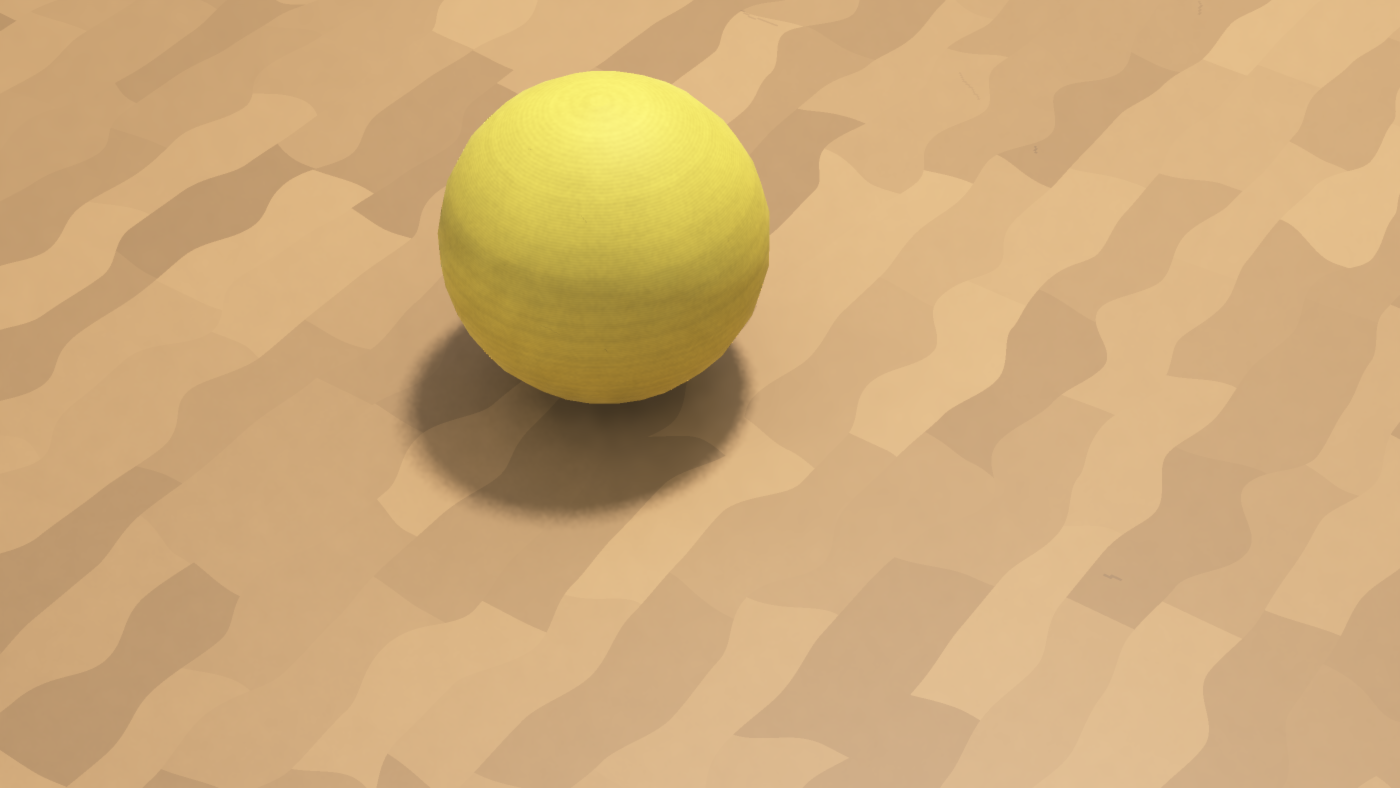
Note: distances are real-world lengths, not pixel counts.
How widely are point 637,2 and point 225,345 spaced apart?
0.132m

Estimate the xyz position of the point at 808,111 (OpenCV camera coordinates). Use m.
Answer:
(0.022, -0.056, 0.528)

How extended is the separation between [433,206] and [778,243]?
67mm

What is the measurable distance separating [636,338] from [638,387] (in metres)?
0.014

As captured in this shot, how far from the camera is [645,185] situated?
42.6cm

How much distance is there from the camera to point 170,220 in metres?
0.504

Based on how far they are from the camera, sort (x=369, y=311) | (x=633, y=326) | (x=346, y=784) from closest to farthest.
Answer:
(x=346, y=784), (x=633, y=326), (x=369, y=311)

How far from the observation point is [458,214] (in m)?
0.438

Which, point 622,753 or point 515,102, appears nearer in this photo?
point 622,753

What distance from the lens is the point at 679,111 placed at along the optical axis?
0.437m

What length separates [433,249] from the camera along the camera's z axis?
1.628ft

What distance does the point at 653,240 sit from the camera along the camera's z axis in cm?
42.6

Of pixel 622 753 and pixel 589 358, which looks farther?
pixel 589 358

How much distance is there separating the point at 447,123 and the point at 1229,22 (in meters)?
0.164

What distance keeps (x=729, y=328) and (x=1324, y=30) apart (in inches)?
6.88

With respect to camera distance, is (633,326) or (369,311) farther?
(369,311)

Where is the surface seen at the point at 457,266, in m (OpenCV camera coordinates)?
(-0.040, -0.021, 0.438)

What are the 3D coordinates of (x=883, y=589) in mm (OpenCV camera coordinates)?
(30, 32, 429)

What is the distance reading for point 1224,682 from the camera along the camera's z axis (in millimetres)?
413

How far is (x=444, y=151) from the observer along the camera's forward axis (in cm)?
51.9

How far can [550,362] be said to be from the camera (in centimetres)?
43.6

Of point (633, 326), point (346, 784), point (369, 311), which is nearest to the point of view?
point (346, 784)
